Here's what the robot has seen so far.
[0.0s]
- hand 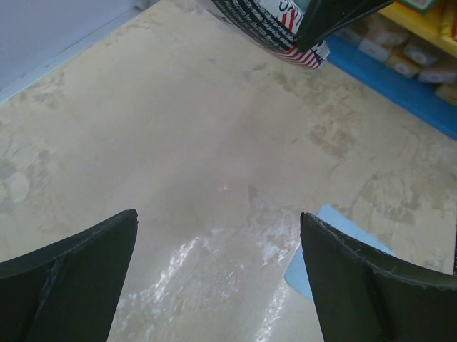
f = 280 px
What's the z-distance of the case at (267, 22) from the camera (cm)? around 18.0 cm
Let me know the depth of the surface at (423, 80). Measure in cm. around 62.3 cm
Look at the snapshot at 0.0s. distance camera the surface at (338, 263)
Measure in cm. around 9.6 cm
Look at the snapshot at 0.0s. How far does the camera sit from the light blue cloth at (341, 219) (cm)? around 42.6 cm
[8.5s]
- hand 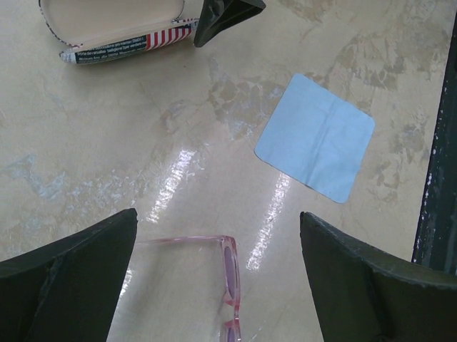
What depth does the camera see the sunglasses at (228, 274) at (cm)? around 29.8 cm
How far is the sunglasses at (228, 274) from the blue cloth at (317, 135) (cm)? around 20.5 cm
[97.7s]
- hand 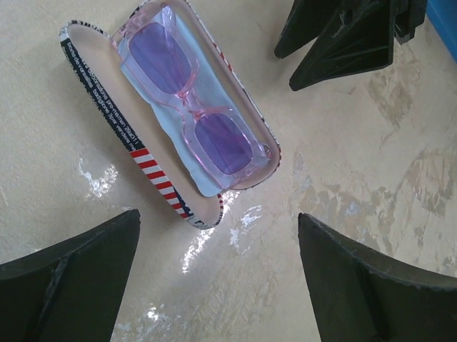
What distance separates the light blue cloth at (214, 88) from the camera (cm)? around 20.4 cm
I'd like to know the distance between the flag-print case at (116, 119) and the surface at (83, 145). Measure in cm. around 5.2 cm
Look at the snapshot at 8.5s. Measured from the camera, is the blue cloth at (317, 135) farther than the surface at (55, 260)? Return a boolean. true
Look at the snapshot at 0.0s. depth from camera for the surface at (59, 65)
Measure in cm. around 44.6 cm
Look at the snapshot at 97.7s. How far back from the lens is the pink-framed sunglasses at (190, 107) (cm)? around 20.5 cm
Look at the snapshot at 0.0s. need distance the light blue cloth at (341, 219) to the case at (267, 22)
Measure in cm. around 33.2 cm
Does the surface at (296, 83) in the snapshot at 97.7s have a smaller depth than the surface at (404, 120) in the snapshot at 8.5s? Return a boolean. true
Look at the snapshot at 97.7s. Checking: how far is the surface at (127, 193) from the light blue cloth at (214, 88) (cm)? around 10.1 cm
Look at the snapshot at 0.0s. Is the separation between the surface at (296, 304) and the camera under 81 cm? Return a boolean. true
